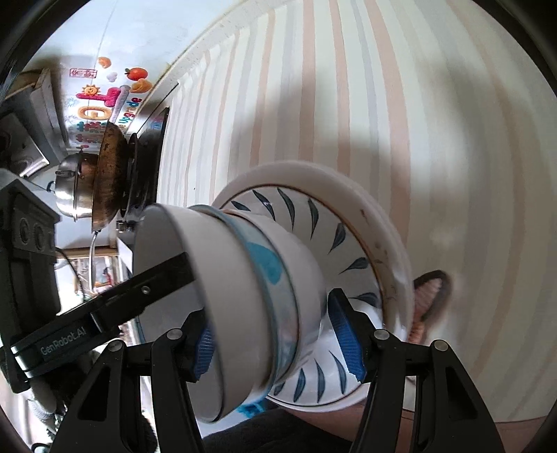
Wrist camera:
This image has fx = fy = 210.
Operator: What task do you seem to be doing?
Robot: I seem to be stacking or unstacking dishes, with a cup or bowl held in my gripper over a plate.
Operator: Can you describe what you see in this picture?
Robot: A black gripper is at a white and blue cup or bowl above a pale plate with dark leaf-like marks, on a striped surface, with a cluttered kitchen-like area in the background.
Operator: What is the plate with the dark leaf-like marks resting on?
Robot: It is resting on a light surface with beige and grey stripes.
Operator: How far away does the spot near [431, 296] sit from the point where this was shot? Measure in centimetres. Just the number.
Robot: 11
